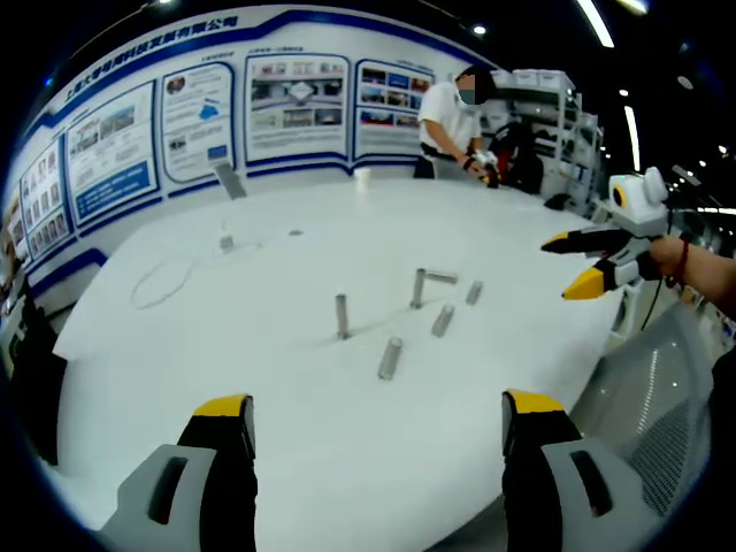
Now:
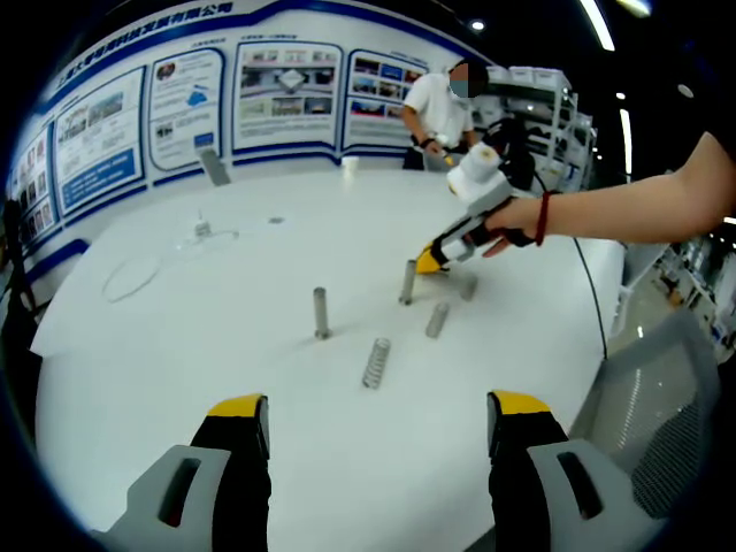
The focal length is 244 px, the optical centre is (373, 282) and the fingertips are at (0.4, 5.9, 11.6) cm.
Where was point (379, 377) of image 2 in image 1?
[393, 372]
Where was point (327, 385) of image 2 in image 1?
[347, 379]
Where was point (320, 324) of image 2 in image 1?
[341, 326]
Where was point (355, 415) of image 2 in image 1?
[373, 404]
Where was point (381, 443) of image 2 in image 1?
[395, 427]
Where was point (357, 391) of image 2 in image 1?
[373, 385]
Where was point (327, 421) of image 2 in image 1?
[347, 409]
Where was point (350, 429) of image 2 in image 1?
[368, 416]
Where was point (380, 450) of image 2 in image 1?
[394, 433]
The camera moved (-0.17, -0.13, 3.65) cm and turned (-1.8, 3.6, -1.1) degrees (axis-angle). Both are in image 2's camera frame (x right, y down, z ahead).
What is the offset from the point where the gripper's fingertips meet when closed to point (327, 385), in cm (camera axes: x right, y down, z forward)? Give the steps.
Match in image 1: (347, 379)
Lens distortion: too large to triangulate
Depth ≈ 19.8 cm
Right of the camera ≈ -4.1 cm
Down from the camera ≈ 9.1 cm
Offset = (right, down, depth) - fingertips = (-4.1, 9.1, 19.8) - (0.4, 5.9, 11.6) = (-4.5, 3.2, 8.2) cm
Is that point where the fingertips would close? no
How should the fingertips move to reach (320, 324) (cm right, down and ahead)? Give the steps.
Match in image 1: (341, 326)
Lens distortion: small
With the camera's turn undone = (341, 326) rotated by (1.8, -3.6, 1.1) degrees = (325, 318)
Disparity in y = 318 - 324 = -6 px, too small to triangulate
Depth ≈ 23.3 cm
Right of the camera ≈ -5.3 cm
Down from the camera ≈ 4.2 cm
Offset = (right, down, depth) - fingertips = (-5.3, 4.2, 23.3) - (0.4, 5.9, 11.6) = (-5.7, -1.7, 11.7) cm
Is that point where the fingertips would close? no
